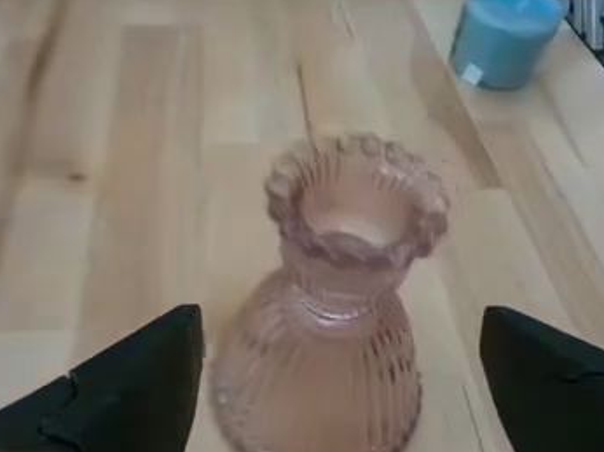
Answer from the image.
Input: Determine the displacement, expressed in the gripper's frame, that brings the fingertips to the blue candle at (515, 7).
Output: Right by 0.103 m, up by 0.064 m, forward by 0.212 m
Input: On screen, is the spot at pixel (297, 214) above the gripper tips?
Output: Yes
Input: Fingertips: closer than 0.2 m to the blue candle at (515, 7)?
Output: No
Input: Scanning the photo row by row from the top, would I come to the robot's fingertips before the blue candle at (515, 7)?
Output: No
